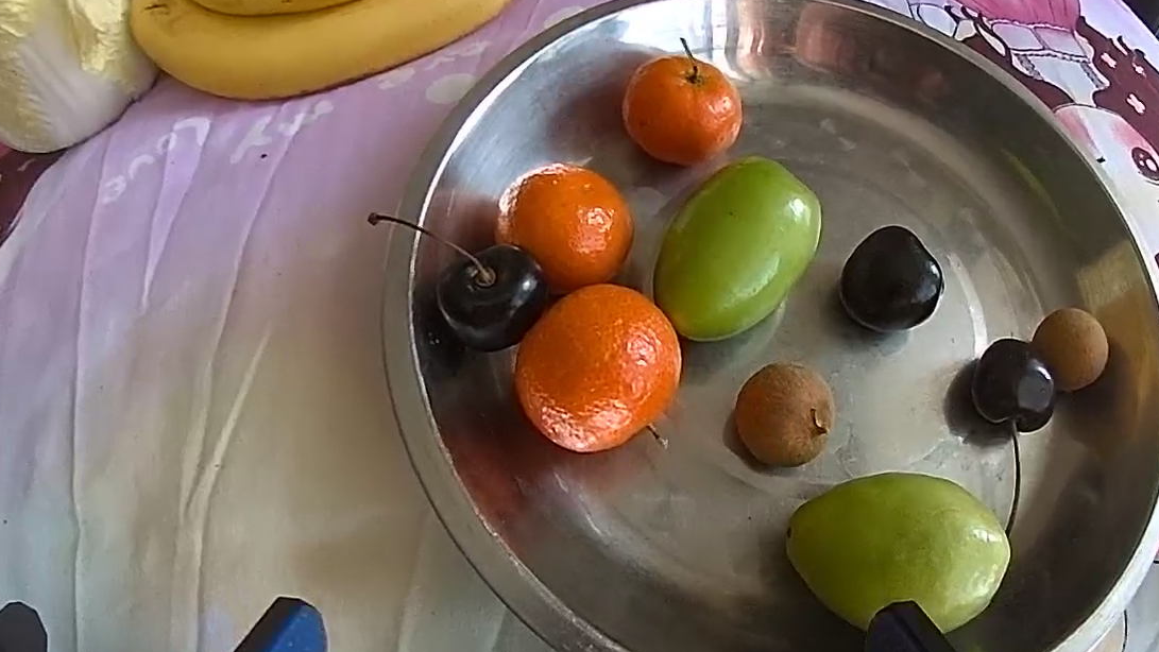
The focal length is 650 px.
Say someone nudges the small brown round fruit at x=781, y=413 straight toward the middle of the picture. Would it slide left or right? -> Left.
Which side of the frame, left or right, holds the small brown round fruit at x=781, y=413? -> Right.
